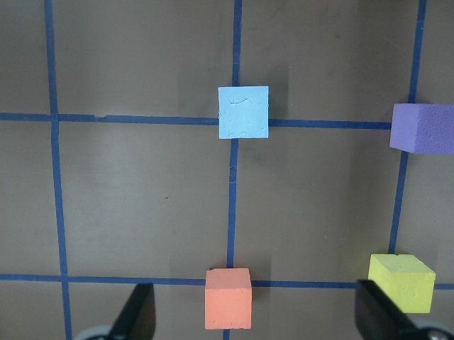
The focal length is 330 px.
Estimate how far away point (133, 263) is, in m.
0.488
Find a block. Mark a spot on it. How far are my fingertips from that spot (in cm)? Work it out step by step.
Where the fingertips would meet: at (252, 288), depth: about 16.0 cm
Block: at (228, 286), depth: about 44.1 cm
Forward = object depth - fingertip depth = 44.1 - 16.0 = 28.1 cm
Right of the fingertips: about -1.2 cm
Down from the fingertips: about 9.8 cm
Straight-line distance = sqrt(forward^2 + right^2 + down^2) = sqrt(28.1^2 + (-1.2)^2 + 9.8^2) = 29.8 cm
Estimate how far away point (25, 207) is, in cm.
47.0
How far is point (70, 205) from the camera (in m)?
0.470
